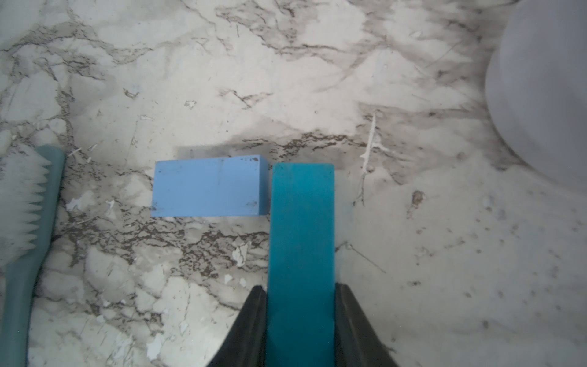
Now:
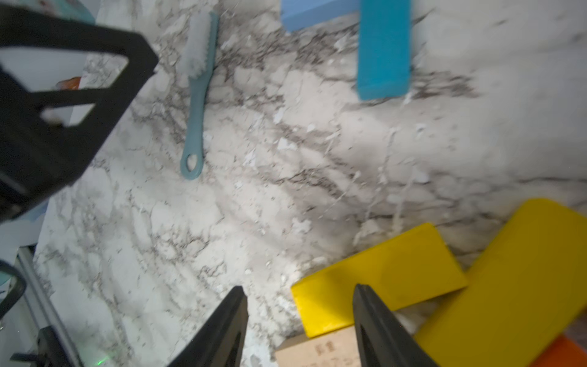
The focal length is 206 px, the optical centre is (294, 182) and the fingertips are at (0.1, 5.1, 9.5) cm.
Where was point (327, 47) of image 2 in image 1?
[223, 255]
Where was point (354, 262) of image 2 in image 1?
out of view
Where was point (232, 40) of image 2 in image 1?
[85, 199]
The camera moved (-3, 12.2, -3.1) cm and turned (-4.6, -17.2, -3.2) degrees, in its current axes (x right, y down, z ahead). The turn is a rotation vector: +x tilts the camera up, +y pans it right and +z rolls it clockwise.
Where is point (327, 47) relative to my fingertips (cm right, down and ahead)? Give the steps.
Match in image 1: (223, 255)
Lens distortion: small
Corrected for the turn = (223, 255) rotated by (4.6, 17.2, 3.2) degrees = (285, 231)
Parallax in y = 231 - 47 = 184 px
Pixels from centre = 231 - 182 = 49 px
Depth = (focal length * move down - pixels from centre * move ahead) / parallax = (206 * 12.2 - 49 * (-3.1)) / 184 = (2513.2 - (-151.9)) / 184 = 2665.1 / 184 = 14.5 cm
Right of the camera ≈ 2.3 cm
Down from the camera ≈ -8.9 cm
Offset = (right, down, depth) - fingertips = (2.3, -8.9, 14.5) - (0.1, 5.1, 9.5) = (2.2, -14.0, 5.0) cm
Between the fingers? no
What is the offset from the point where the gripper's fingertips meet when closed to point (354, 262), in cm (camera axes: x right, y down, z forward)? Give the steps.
Match in image 1: out of view, so can't triangulate
Depth by eye ≈ 11.8 cm
Right of the camera ≈ 3.4 cm
Down from the camera ≈ 4.3 cm
Offset = (right, down, depth) - fingertips = (3.4, 4.3, 11.8) - (0.1, 5.1, 9.5) = (3.3, -0.8, 2.3) cm
Between the fingers? no
